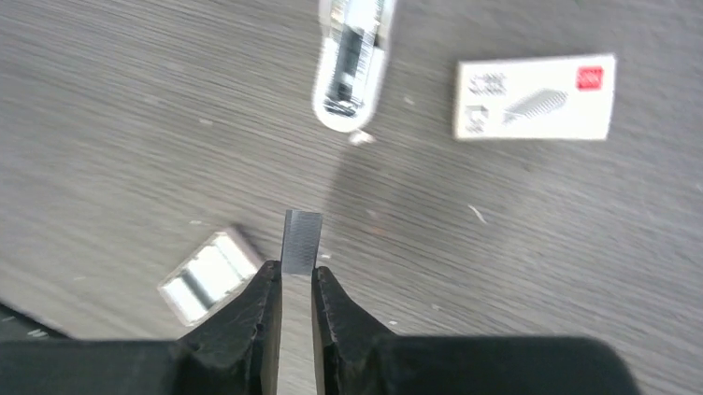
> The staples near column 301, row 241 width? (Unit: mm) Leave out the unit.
12
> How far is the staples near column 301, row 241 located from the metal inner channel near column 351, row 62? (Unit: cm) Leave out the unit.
8.6
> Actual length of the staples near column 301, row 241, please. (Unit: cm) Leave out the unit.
2.3
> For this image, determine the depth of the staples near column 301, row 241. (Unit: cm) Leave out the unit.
14.0
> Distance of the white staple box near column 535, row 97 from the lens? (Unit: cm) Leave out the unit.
15.6
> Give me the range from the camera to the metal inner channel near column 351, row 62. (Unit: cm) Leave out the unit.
17.4
